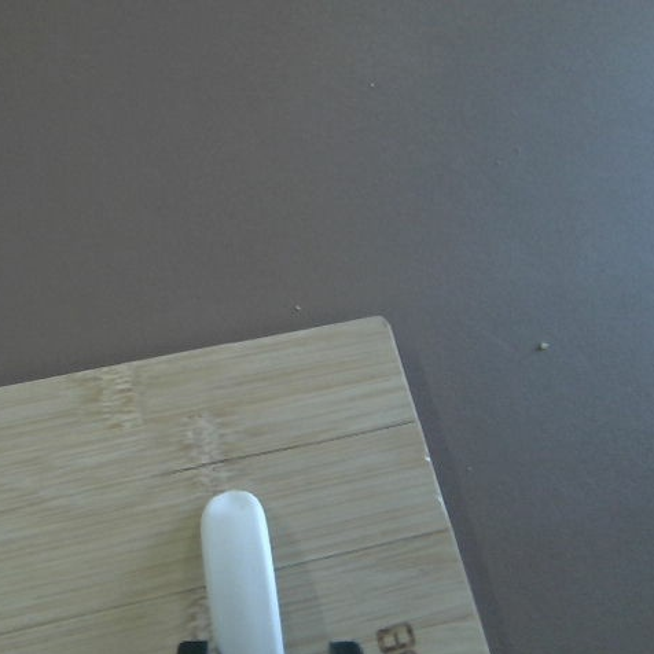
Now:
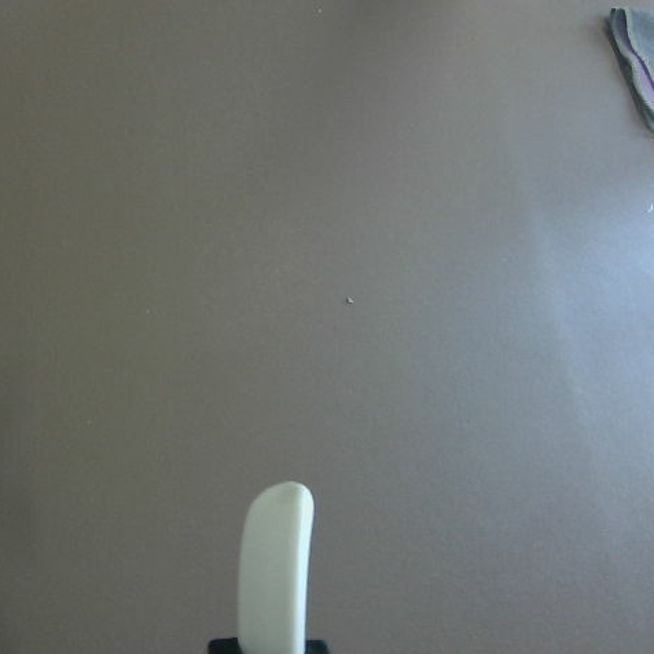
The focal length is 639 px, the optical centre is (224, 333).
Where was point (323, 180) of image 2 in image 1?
out of view
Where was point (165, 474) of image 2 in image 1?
out of view
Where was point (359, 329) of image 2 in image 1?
out of view
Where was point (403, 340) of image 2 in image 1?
out of view
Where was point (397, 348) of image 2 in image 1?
out of view
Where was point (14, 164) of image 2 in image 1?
out of view
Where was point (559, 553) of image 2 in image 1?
out of view
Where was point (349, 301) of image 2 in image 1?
out of view
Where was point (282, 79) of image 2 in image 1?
out of view
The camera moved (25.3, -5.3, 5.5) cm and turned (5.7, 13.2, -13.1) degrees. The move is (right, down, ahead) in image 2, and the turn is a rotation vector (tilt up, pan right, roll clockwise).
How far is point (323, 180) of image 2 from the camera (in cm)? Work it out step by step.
In image 1: out of view, so can't triangulate
Depth ≈ 34.9 cm
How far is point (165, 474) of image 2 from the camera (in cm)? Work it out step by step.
In image 1: out of view, so can't triangulate
Depth ≈ 26.2 cm
